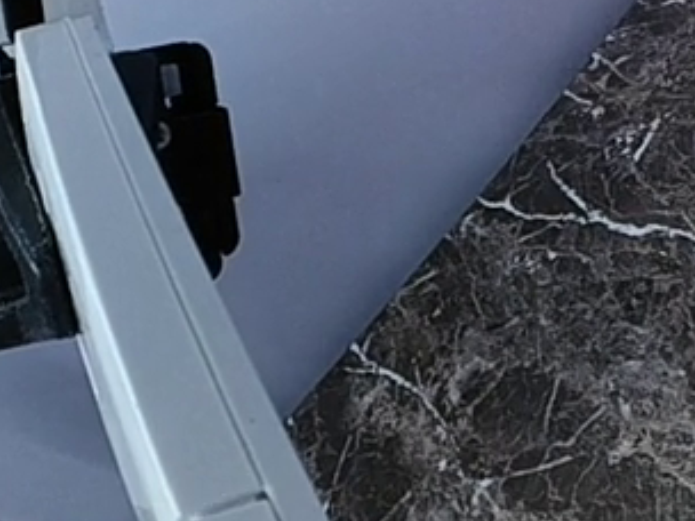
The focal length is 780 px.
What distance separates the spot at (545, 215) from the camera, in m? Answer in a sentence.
Measured from the camera, the spot at (545, 215) is 0.564 meters away.
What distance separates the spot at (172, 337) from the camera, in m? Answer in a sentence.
Measured from the camera, the spot at (172, 337) is 0.087 meters away.
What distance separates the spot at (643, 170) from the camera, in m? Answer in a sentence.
Measured from the camera, the spot at (643, 170) is 0.510 meters away.
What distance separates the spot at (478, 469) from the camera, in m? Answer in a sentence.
Measured from the camera, the spot at (478, 469) is 0.466 meters away.
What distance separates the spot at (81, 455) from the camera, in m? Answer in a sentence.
Measured from the camera, the spot at (81, 455) is 0.673 meters away.
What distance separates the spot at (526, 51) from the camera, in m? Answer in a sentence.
Measured from the camera, the spot at (526, 51) is 0.668 meters away.
